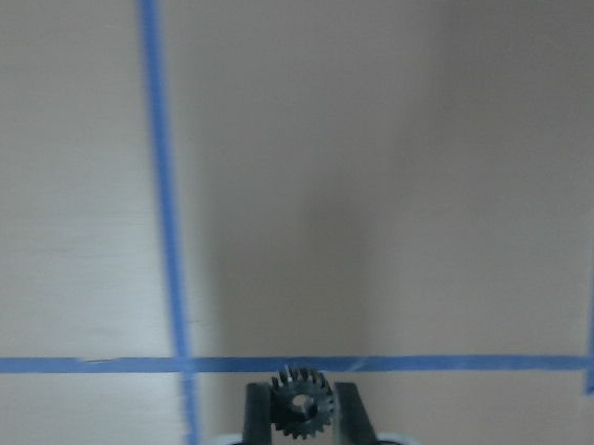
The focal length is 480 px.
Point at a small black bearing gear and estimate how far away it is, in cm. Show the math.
Pixel: (303, 403)
Endpoints: (272, 403), (333, 403)
Span in pixels = 333 - 272 = 61 px
Real span ≈ 1.9 cm
Distance = focal length · real span / span in pixels = 480 · 1.9 / 61 = 15.0 cm
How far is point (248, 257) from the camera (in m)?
0.28
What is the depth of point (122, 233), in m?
0.28
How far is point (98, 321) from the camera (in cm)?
29.1
